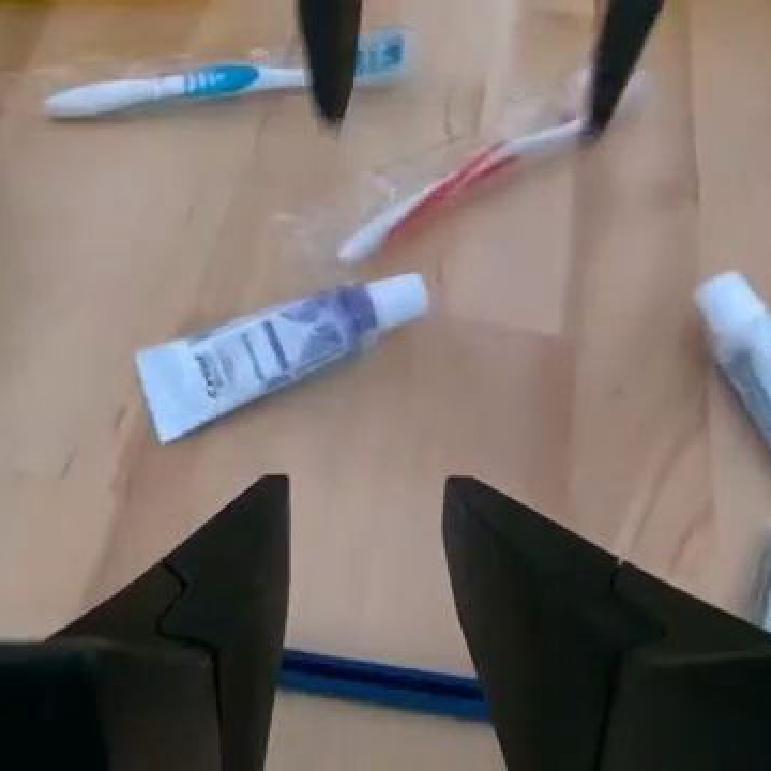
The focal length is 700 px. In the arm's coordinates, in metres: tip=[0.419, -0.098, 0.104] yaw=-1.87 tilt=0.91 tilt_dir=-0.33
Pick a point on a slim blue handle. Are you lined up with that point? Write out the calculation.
Slim blue handle: at (371, 686)
Spot straight below the gripper: (333, 650)
Offset right in the image: about 0.009 m
Offset up in the image: about -0.010 m
Image right, in the arm's axes = (cos(yaw), sin(yaw)) = (cos(-1.87), sin(-1.87)) = (-0.295, -0.956)
Image up, in the arm's axes = (-sin(yaw), cos(yaw)) = (0.956, -0.295)
Move = offset right * image right + offset up * image up = 0.009 * (-0.295, -0.956) + (-0.010) * (0.956, -0.295) = (-0.012, -0.006) m
New position = tip + move = (0.419, -0.098) + (-0.012, -0.006) = (0.407, -0.104) m
Length of the move = sqrt((-0.012)^2 + (-0.006)^2) = 0.013 m
Lined up (within 0.02 m)? 0.013 < 0.02, so yes
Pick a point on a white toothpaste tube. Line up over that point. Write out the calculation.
White toothpaste tube: at (283, 352)
Spot straight below the gripper: (333, 650)
Offset right in the image: about -0.016 m
Offset up in the image: about 0.089 m
Image right, in the arm's axes = (cos(yaw), sin(yaw)) = (cos(-1.87), sin(-1.87)) = (-0.295, -0.956)
Image up, in the arm's axes = (-sin(yaw), cos(yaw)) = (0.956, -0.295)
Move = offset right * image right + offset up * image up = -0.016 * (-0.295, -0.956) + 0.089 * (0.956, -0.295) = (0.090, -0.011) m
New position = tip + move = (0.419, -0.098) + (0.090, -0.011) = (0.509, -0.109) m
Length of the move = sqrt(0.090^2 + (-0.011)^2) = 0.091 m
Lined up already (within 0.02 m)? 0.091 >= 0.02, so no
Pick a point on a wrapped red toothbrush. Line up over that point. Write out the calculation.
Wrapped red toothbrush: at (461, 183)
Spot straight below the gripper: (333, 650)
Offset right in the image: about 0.052 m
Offset up in the image: about 0.171 m
Image right, in the arm's axes = (cos(yaw), sin(yaw)) = (cos(-1.87), sin(-1.87)) = (-0.295, -0.956)
Image up, in the arm's axes = (-sin(yaw), cos(yaw)) = (0.956, -0.295)
Move = offset right * image right + offset up * image up = 0.052 * (-0.295, -0.956) + 0.171 * (0.956, -0.295) = (0.148, -0.100) m
New position = tip + move = (0.419, -0.098) + (0.148, -0.100) = (0.567, -0.198) m
Length of the move = sqrt(0.148^2 + (-0.100)^2) = 0.179 m
Lined up already (within 0.02 m)? 0.179 >= 0.02, so no
